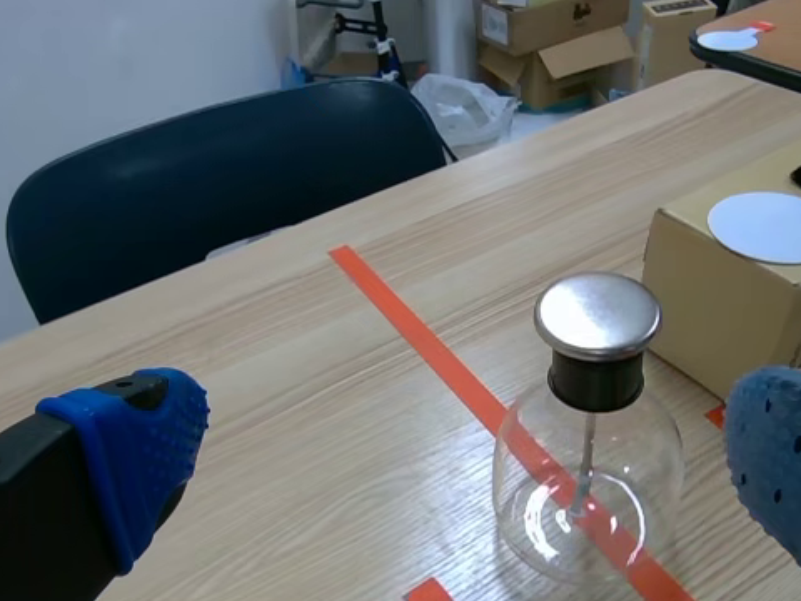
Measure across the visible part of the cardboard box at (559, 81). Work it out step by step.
Real size ~ 18.2 cm
Endpoints: (554, 45), (562, 103)
Size in the image = sqrt((562 - 554)**2 + (103 - 45)**2) = 59 px
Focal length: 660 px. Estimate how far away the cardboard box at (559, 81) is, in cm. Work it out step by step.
Depth = focal length * real size / size in the image = 660 * 18.2 / 59 = 203.6 cm
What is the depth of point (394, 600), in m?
0.344
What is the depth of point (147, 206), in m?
0.607
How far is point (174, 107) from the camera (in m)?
1.447
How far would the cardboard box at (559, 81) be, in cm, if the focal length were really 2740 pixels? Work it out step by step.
Depth = focal length * real size / size in the image = 2740 * 18.2 / 59 = 845.2 cm
